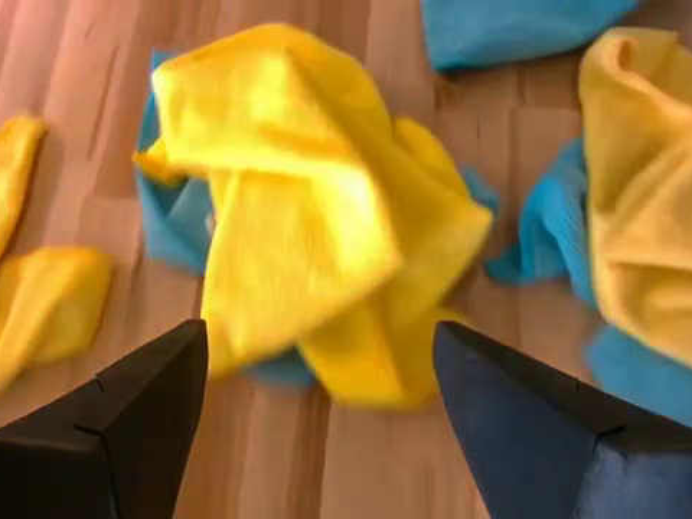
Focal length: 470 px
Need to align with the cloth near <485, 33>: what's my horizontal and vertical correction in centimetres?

10.3 to the right, 8.8 up

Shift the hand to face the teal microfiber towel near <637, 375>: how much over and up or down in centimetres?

16.1 to the right, 7.2 down

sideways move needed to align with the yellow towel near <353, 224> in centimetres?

2.1 to the right

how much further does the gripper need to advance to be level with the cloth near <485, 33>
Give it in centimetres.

19.6

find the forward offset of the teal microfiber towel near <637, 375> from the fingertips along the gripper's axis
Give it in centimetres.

9.6

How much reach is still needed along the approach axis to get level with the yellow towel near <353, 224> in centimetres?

11.1

